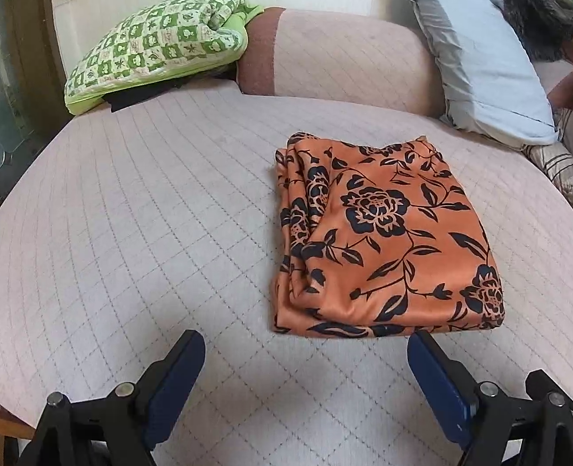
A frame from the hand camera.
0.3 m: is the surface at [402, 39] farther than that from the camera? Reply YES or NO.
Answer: YES.
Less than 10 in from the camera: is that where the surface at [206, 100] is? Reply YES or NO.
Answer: NO.
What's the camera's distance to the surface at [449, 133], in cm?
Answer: 54.2 cm.
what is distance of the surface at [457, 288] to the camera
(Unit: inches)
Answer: 8.4 in.
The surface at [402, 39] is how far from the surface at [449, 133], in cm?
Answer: 28.2 cm.
